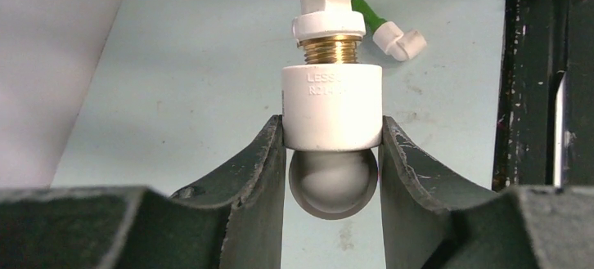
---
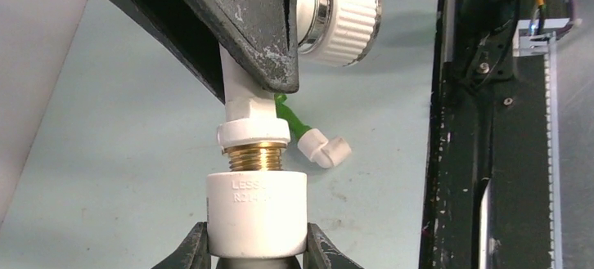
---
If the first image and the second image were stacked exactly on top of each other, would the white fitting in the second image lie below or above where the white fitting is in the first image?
below
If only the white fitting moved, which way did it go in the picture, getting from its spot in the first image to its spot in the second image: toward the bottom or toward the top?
toward the bottom
